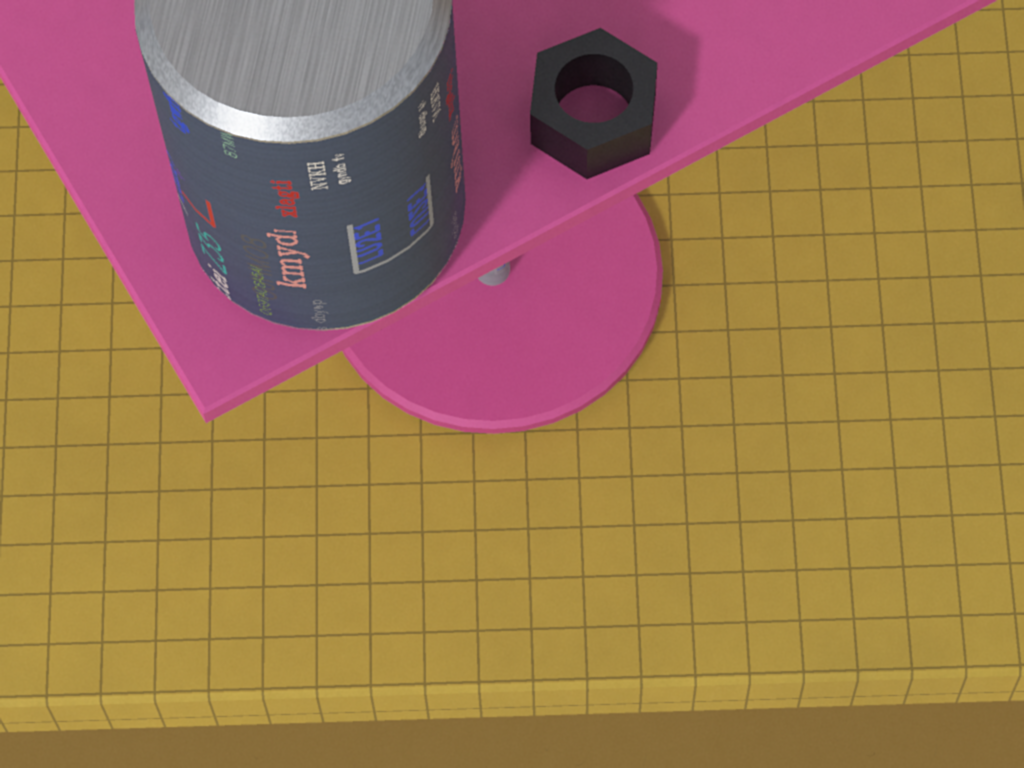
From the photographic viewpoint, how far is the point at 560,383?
98.2cm

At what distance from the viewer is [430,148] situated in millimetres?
717

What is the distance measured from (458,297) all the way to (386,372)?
36mm

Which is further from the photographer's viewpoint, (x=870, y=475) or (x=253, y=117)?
(x=870, y=475)

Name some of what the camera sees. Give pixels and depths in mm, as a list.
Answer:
- nut (593, 68): 797 mm

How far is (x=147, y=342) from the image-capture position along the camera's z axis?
100.0cm

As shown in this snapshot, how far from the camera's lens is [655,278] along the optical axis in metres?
0.997

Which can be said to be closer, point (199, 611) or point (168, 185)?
point (168, 185)

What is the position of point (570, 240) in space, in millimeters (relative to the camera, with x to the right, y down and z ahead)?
(20, -48, 1004)

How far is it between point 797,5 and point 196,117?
8.02 inches

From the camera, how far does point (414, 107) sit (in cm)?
69.1

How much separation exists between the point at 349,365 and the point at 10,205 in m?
0.132

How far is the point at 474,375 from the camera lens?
984mm

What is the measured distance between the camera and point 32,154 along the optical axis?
3.377 feet

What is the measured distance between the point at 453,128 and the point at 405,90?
5.0 centimetres

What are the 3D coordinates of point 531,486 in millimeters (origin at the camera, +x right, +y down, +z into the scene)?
(6, 34, 976)

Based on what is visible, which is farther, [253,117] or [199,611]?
[199,611]

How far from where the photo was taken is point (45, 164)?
102.8 cm
